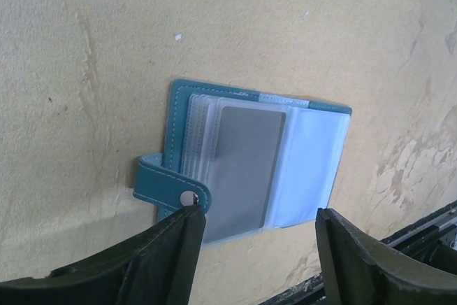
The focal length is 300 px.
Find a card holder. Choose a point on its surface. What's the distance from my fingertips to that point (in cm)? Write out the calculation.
Where the fingertips would meet: pixel (259, 212), depth ≈ 14.8 cm
Card holder: pixel (251, 155), depth ≈ 19.0 cm
Forward = object depth − fingertip depth = 19.0 − 14.8 = 4.2 cm
Right of the fingertips ≈ -0.7 cm
Down from the fingertips ≈ -2.9 cm
Distance = √(forward² + right² + down²) = √(4.2² + (-0.7)² + (-2.9)²) = 5.2 cm
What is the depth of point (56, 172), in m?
0.140
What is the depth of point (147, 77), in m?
0.152
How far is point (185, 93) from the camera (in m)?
0.163
